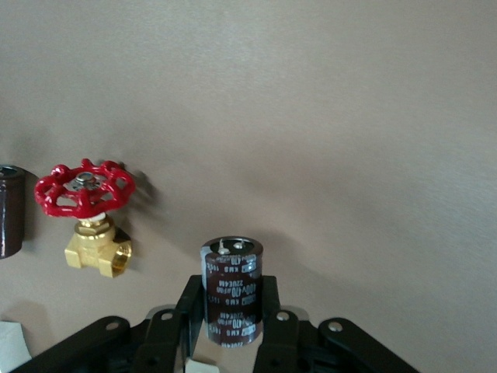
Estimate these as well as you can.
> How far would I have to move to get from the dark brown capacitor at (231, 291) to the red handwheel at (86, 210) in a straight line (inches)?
It's about 3.5 in.
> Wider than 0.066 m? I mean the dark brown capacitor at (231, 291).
no
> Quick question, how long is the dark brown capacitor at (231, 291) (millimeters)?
Maybe 54 mm.
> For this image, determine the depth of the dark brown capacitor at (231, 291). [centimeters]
Around 14.1 cm.
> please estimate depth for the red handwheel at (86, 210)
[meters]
That's 0.158 m.
